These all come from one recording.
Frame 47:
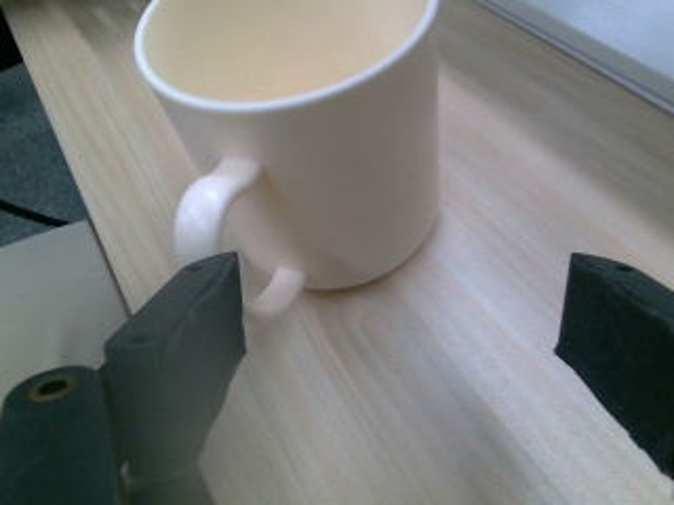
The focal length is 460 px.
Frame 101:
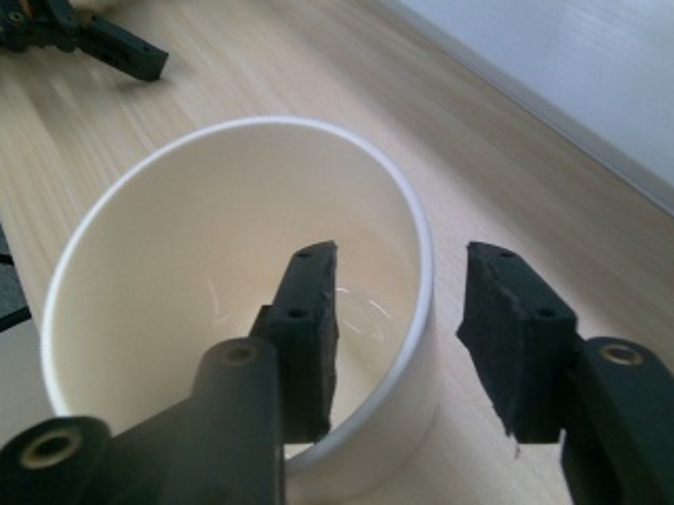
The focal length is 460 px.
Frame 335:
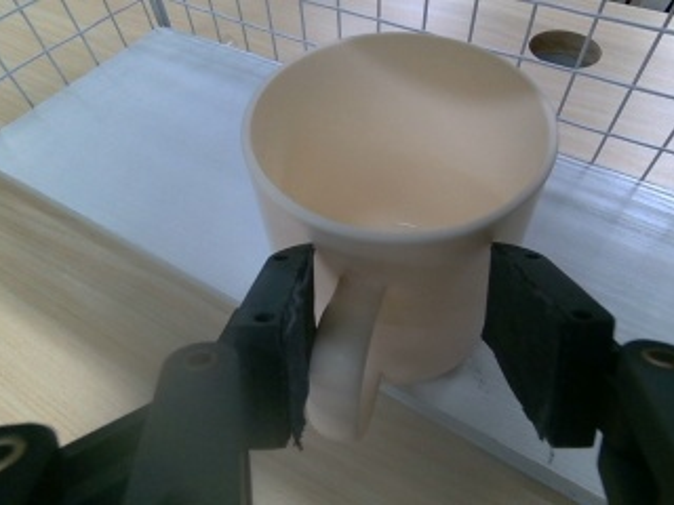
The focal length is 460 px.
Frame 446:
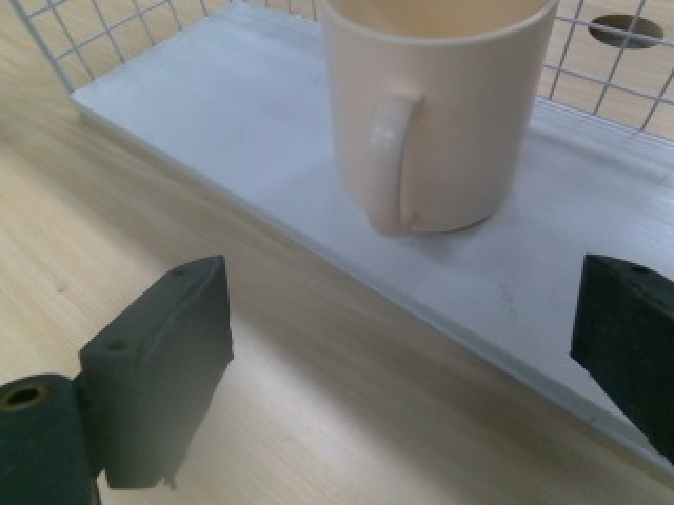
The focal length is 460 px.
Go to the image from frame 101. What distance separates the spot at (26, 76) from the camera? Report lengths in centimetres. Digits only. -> 29.9
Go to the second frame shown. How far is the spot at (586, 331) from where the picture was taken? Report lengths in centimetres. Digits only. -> 16.0
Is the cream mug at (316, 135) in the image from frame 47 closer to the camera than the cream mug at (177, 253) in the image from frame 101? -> yes
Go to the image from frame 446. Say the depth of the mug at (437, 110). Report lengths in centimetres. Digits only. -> 14.7
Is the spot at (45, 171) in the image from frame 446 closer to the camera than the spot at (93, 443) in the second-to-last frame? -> no
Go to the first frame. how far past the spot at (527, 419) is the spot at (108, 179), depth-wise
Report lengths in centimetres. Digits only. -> 8.9
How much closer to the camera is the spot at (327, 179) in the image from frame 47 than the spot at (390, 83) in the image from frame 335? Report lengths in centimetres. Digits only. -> 5.8
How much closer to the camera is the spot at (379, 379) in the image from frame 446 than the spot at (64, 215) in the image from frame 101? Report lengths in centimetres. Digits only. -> 5.4
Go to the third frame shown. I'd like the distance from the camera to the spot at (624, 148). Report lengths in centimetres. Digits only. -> 25.2
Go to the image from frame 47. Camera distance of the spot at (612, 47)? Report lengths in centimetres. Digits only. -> 19.9
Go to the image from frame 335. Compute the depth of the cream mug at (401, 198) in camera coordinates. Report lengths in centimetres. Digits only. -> 20.6
